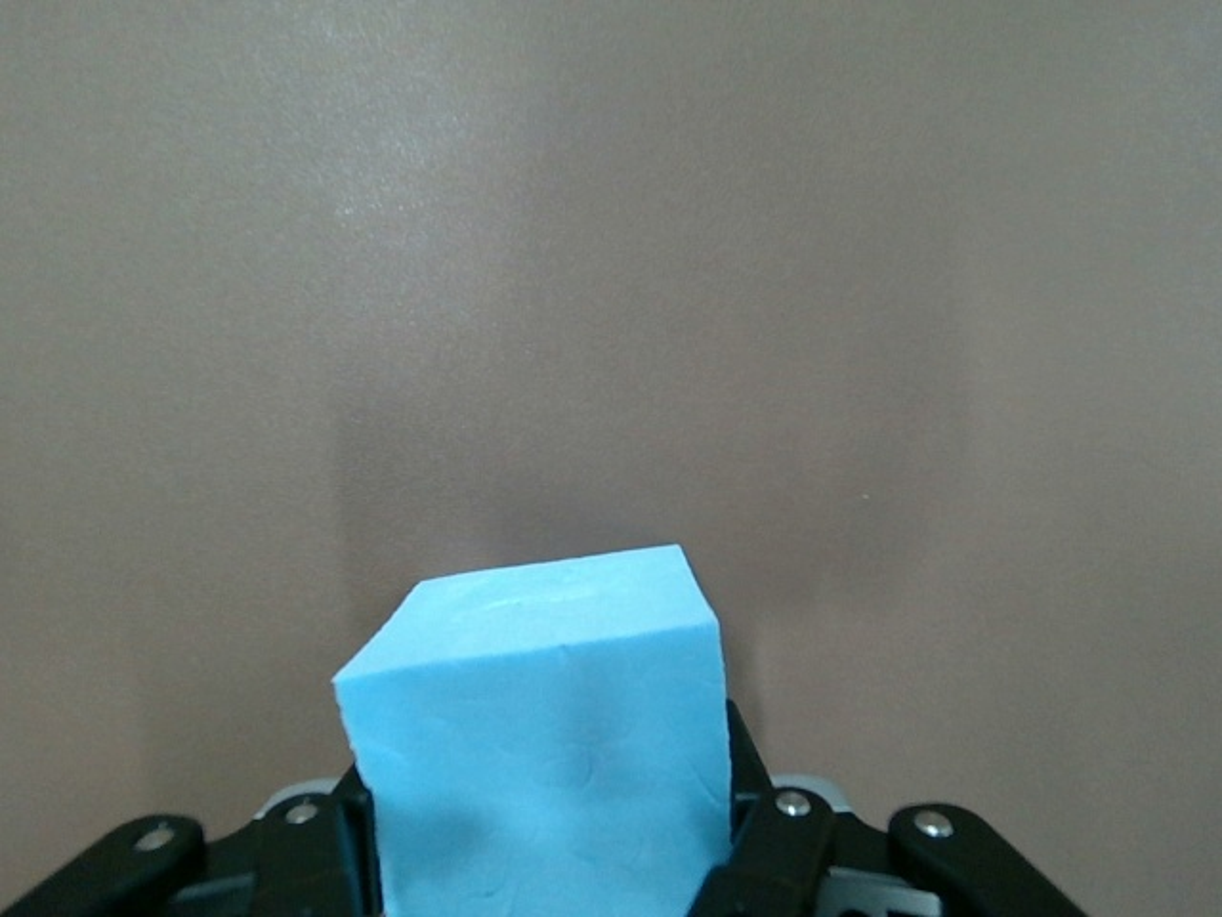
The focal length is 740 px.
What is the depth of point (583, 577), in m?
0.153
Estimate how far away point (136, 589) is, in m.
0.170
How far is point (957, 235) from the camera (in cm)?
17.0
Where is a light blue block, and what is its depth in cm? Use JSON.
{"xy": [531, 707], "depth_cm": 11.2}
